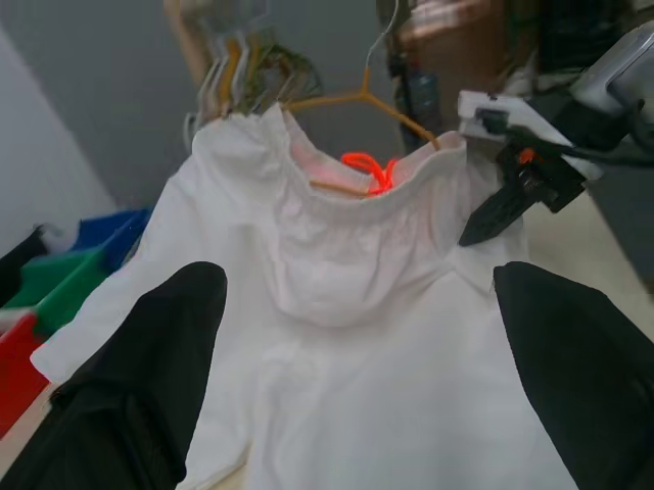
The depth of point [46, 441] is 0.06 meters.
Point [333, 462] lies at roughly 0.27 meters from the camera.
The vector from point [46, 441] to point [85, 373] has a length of 0.01 meters.
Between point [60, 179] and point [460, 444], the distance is 0.87 meters.
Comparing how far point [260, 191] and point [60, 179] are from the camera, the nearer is point [260, 191].
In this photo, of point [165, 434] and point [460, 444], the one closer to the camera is point [165, 434].
